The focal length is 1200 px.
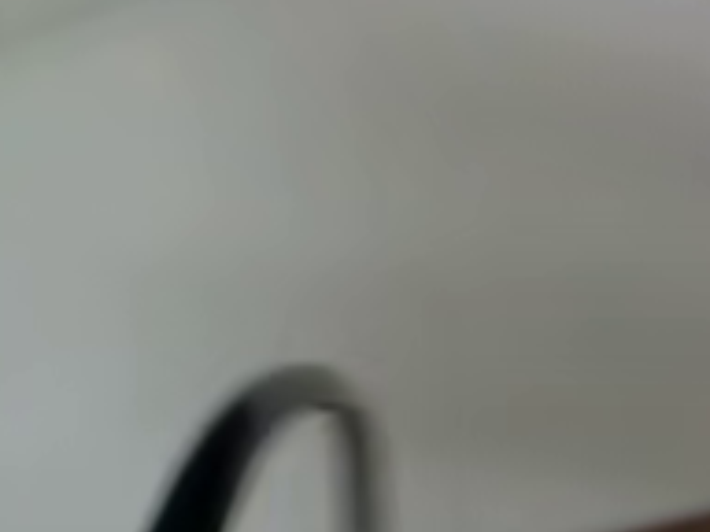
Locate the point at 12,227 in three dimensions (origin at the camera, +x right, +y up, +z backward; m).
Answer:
(-0.113, 0.014, -0.394)

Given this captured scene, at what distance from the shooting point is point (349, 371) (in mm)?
492

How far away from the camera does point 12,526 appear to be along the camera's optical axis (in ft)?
1.680

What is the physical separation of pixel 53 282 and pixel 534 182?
16.8 centimetres

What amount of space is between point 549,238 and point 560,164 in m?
0.034

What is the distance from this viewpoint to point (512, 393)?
0.527m

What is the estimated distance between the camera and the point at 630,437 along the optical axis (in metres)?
0.572

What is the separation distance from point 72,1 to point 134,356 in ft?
0.512

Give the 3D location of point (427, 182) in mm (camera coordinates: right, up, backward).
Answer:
(22, 27, -431)

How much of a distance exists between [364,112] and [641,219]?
12.4 cm

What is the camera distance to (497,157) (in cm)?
43.1

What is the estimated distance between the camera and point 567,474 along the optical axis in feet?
1.906

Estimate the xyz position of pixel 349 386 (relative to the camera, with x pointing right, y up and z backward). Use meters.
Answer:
(-0.003, -0.048, -0.497)

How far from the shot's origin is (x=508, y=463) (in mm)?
566

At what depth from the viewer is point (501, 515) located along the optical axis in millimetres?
594

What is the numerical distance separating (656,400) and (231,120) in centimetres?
25.4

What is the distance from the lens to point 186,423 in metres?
0.490

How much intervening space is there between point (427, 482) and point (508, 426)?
0.149 ft
